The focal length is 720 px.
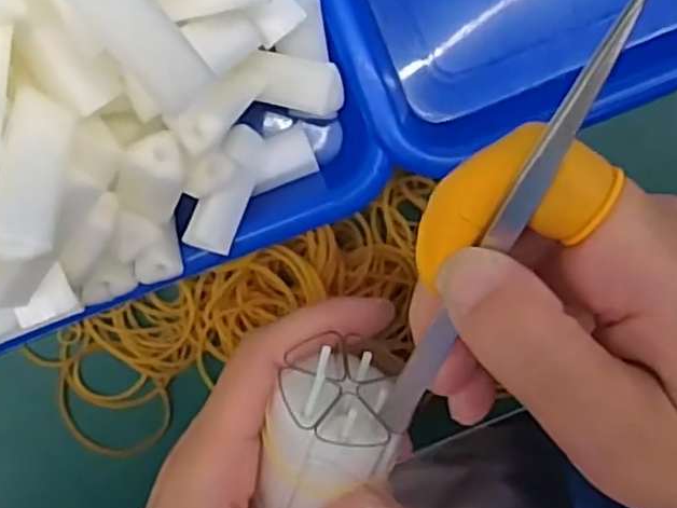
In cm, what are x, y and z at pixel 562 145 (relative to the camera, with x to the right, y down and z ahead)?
(4.6, -2.2, 14.9)

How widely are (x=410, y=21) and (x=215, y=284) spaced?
13.0 cm

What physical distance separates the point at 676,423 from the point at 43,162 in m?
0.17

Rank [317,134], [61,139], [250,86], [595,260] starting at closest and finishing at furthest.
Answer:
1. [595,260]
2. [61,139]
3. [250,86]
4. [317,134]

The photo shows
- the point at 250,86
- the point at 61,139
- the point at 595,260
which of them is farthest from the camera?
the point at 250,86

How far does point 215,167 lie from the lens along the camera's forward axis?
0.24 m

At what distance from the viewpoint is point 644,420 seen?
0.16 meters

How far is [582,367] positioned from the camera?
159 millimetres

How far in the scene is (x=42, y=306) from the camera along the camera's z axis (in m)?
0.22

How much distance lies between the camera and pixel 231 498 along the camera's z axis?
212mm

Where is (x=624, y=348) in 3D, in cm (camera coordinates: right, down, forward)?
(6.5, 2.2, 16.7)

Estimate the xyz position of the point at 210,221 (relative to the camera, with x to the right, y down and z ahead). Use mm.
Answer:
(-46, -12, 261)

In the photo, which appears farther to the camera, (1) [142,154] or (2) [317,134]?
(2) [317,134]

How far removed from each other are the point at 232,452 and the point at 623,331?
11.3cm

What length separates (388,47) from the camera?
278 millimetres

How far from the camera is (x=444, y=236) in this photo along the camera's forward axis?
0.17 meters

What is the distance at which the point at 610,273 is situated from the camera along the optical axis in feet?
0.52

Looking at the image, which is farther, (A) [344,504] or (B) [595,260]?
(A) [344,504]

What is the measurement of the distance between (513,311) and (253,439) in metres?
0.09

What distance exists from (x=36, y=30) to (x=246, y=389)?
4.60 inches

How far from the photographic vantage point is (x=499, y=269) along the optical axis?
160mm

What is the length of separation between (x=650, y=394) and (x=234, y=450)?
0.11 m
